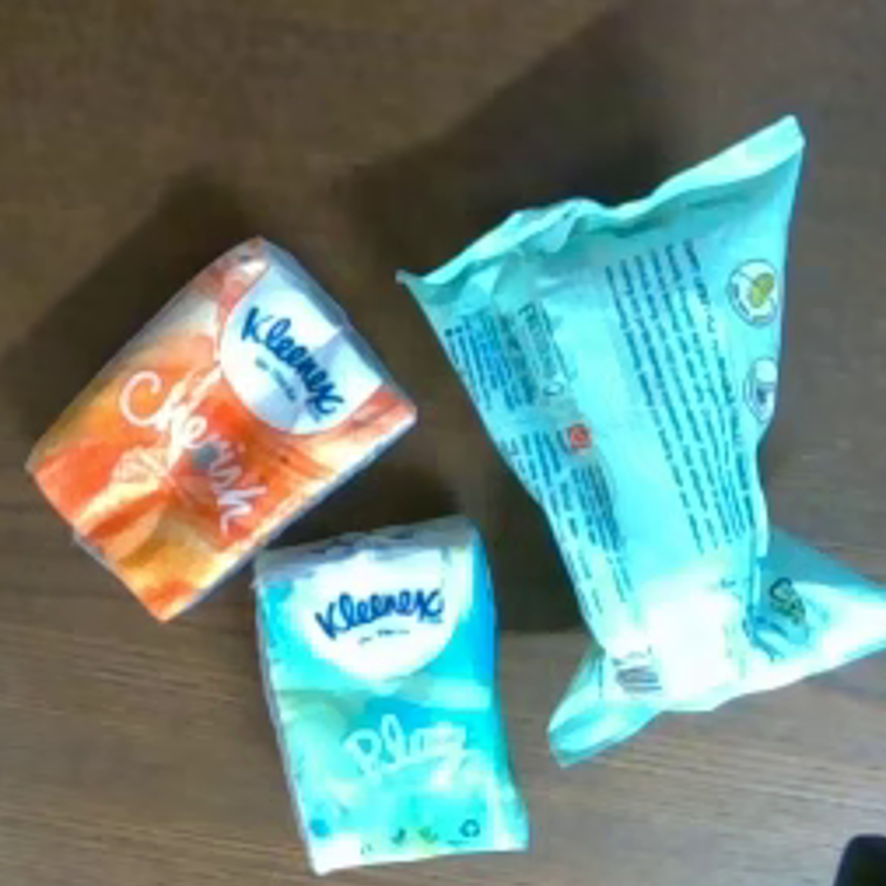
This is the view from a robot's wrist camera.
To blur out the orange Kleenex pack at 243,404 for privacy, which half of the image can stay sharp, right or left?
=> right
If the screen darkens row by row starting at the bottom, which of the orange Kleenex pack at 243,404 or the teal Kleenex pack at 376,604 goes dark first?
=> the teal Kleenex pack
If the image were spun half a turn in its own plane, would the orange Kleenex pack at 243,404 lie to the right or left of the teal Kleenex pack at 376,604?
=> right
